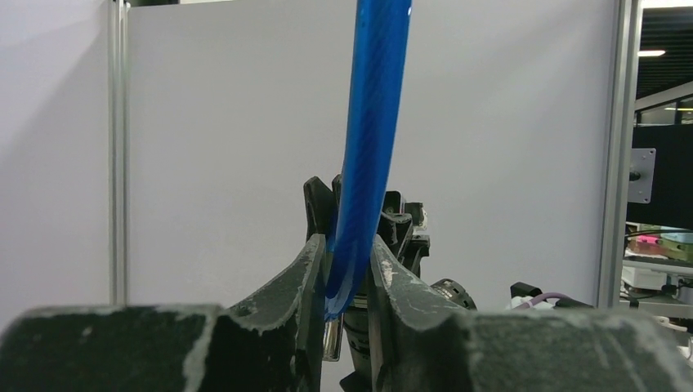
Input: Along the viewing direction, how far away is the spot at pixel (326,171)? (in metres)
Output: About 0.728 m
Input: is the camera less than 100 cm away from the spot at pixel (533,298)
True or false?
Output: True
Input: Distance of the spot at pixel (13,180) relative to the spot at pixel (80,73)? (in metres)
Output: About 0.251 m
